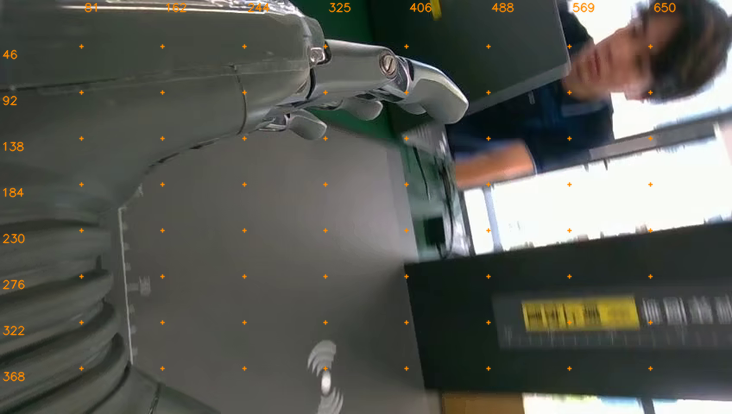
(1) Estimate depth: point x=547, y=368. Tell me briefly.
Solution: The picture puts point x=547, y=368 at a depth of 365 millimeters.
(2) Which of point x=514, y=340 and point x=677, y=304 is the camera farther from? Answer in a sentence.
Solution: Comparing how far point x=514, y=340 and point x=677, y=304 are from the camera, the farther is point x=514, y=340.
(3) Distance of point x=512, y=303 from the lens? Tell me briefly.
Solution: The picture puts point x=512, y=303 at a depth of 381 millimeters.
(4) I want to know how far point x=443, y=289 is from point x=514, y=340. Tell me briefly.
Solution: As the crow flies, point x=443, y=289 to point x=514, y=340 is 88 millimeters.
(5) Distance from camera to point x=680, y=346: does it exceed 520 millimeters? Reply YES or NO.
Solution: NO.
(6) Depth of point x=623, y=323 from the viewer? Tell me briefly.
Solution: The camera's distance to point x=623, y=323 comes out to 334 millimeters.
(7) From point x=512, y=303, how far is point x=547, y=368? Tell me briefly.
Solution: The Euclidean distance from point x=512, y=303 to point x=547, y=368 measures 70 millimeters.
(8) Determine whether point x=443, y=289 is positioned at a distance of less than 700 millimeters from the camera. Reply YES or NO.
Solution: YES.
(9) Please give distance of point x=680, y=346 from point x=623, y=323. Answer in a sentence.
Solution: Taking depth into account, point x=680, y=346 and point x=623, y=323 are 43 millimeters apart.
